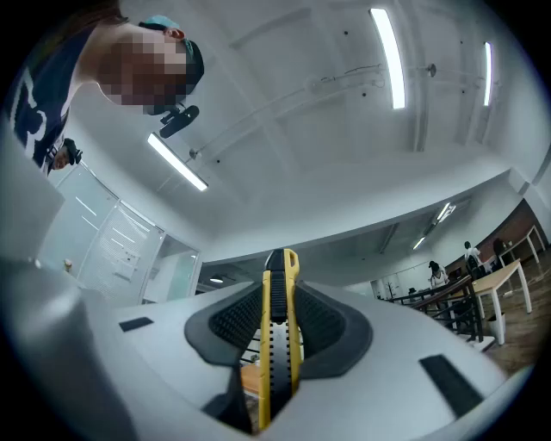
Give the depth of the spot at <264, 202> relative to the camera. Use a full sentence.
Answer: In this image, the depth of the spot at <264, 202> is roughly 3.00 metres.
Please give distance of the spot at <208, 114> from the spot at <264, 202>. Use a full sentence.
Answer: As the crow flies, the spot at <208, 114> to the spot at <264, 202> is 2.16 metres.
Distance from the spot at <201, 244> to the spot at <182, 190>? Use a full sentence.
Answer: Between the spot at <182, 190> and the spot at <201, 244>, the distance is 1.48 metres.
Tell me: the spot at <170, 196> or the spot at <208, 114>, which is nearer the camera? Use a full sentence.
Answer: Of the spot at <170, 196> and the spot at <208, 114>, the camera is closer to the spot at <208, 114>.
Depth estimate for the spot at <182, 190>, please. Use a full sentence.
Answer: The distance from the camera to the spot at <182, 190> is 2.93 metres.
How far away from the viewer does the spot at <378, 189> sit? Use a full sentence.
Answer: The estimated depth of the spot at <378, 189> from the camera is 1.84 metres.
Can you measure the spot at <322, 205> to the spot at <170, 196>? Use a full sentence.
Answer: The distance separating the spot at <322, 205> and the spot at <170, 196> is roughly 3.47 metres.
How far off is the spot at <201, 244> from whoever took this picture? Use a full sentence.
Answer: Measured from the camera, the spot at <201, 244> is 2.97 metres away.
